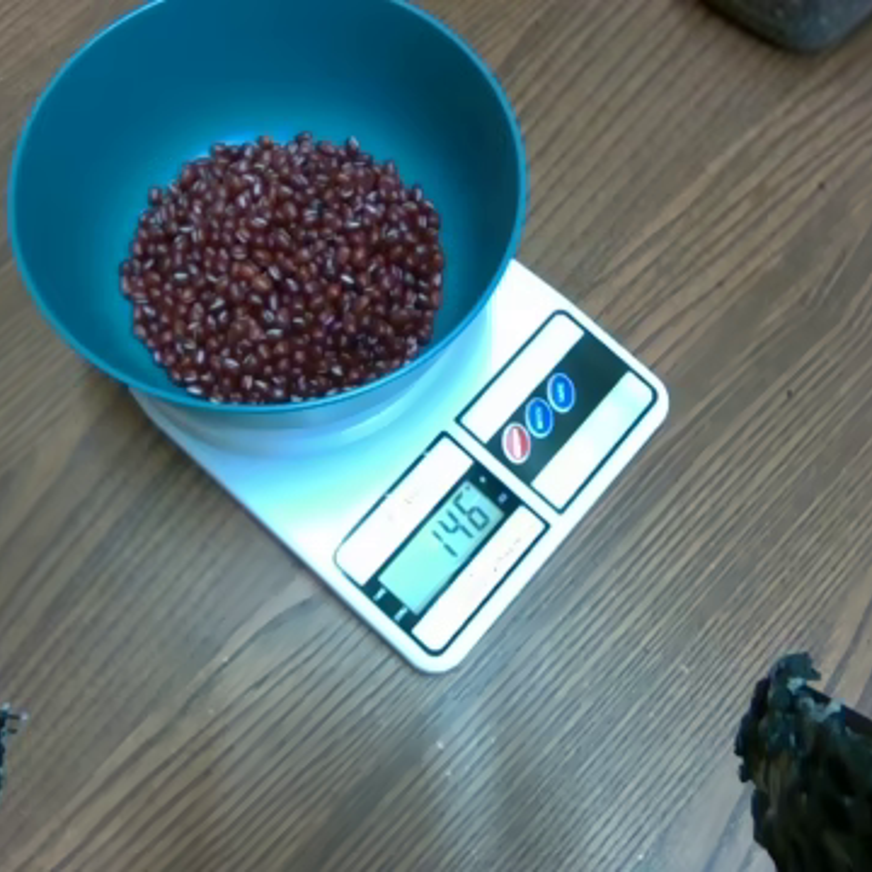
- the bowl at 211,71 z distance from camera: 0.302 metres
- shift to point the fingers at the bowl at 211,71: left 0.066 metres / up 0.066 metres
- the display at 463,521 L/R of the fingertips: right
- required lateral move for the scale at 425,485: right
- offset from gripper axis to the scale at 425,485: right 0.016 metres / down 0.079 metres
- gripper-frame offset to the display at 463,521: right 0.031 metres / down 0.090 metres / forward 0.187 metres
